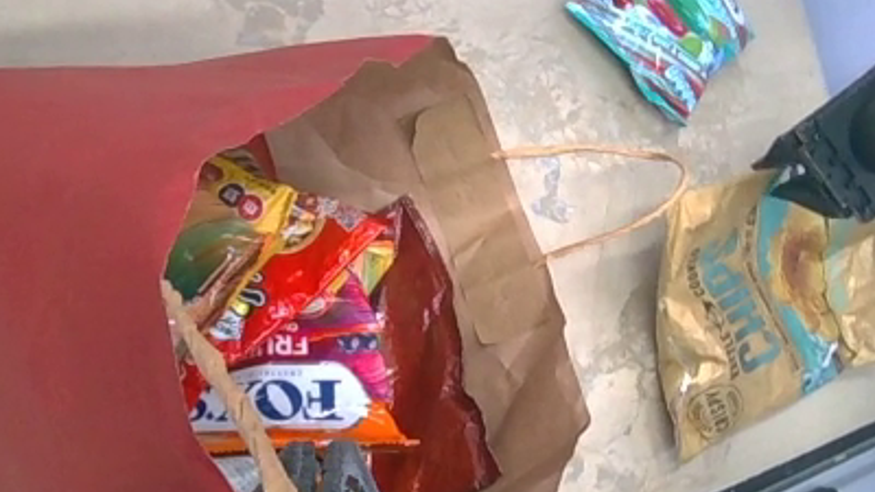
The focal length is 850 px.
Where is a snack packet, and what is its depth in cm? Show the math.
Location: (779, 296)
Opposite edges: (764, 174), (790, 402)
Size in pixels = √((790 − 764)² + (402 − 174)²) = 229 px
True size ≈ 18.0 cm
Depth = focal length × true size ÷ size in pixels = 850 × 18.0 ÷ 229 = 66.8 cm
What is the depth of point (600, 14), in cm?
64.9
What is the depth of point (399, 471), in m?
0.417
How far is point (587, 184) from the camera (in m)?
0.650
